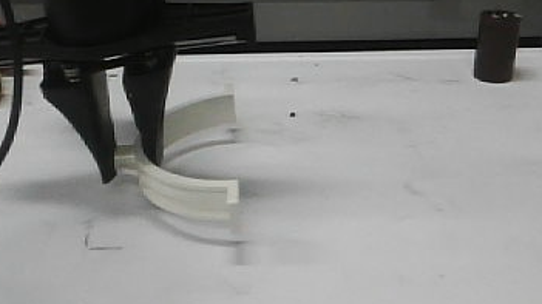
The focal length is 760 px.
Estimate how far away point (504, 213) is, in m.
0.43
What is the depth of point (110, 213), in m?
0.43
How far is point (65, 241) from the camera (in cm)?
41.0
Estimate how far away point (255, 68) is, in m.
0.63
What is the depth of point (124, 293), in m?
0.37
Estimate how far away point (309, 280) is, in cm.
37.7
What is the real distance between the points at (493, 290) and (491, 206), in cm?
7.7
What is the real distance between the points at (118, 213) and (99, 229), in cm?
1.8
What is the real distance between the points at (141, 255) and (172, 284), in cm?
3.0
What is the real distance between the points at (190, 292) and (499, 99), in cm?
31.0
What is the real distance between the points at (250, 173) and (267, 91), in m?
0.13
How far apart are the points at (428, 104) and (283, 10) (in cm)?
16.4
